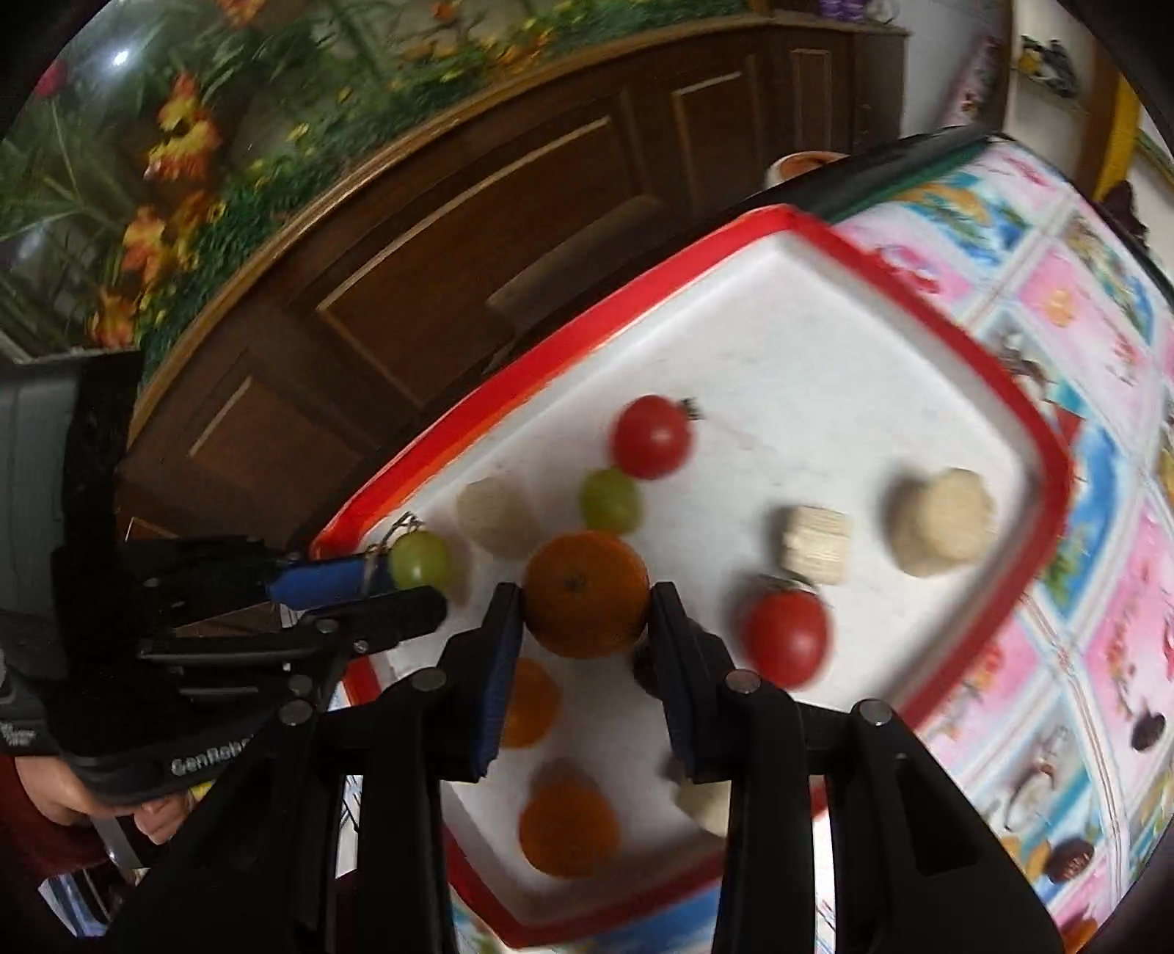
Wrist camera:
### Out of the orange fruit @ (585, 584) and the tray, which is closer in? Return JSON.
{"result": "orange fruit"}

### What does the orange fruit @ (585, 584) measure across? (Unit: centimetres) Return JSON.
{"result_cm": 3.4}

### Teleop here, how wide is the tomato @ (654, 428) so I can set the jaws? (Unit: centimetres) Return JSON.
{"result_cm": 3.0}

